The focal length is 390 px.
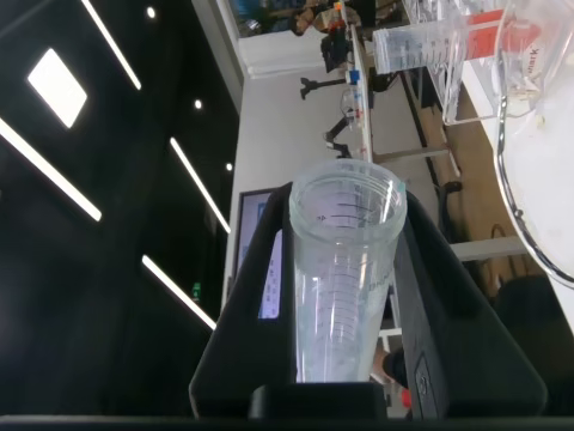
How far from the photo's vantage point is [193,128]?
5405 millimetres

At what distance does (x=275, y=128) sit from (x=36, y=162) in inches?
96.78

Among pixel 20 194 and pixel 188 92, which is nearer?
pixel 20 194

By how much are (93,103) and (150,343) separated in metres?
2.612

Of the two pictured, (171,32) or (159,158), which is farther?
(171,32)

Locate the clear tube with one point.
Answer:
[340,287]

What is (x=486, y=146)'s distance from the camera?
7.458 feet

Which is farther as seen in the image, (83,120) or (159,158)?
(159,158)

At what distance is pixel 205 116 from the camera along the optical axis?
5.600 m

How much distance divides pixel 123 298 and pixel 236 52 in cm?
335.0

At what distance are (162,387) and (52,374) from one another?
4.254 ft

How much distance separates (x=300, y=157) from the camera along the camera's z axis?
171.40 inches

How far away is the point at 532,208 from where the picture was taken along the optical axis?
316mm

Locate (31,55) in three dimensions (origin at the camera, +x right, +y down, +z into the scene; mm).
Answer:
(-2291, -1437, 3575)

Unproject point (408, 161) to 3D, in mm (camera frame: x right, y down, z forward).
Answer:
(1242, -554, 3869)

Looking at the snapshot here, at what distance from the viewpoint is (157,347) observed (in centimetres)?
436.4

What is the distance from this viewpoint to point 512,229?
6.769 ft

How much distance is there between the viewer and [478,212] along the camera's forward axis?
2569 mm
